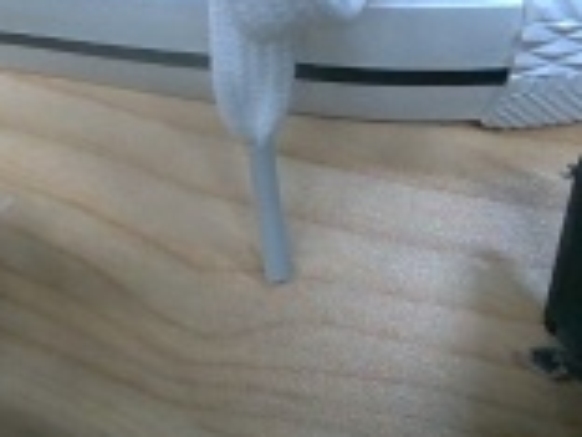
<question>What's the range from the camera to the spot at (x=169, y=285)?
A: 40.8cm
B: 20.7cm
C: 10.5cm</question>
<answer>C</answer>
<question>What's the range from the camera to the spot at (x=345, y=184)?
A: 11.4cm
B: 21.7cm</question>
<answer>A</answer>
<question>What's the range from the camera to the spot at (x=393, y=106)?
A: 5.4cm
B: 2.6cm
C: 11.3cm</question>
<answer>C</answer>
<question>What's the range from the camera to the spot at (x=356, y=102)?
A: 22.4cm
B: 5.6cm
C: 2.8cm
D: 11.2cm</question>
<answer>D</answer>
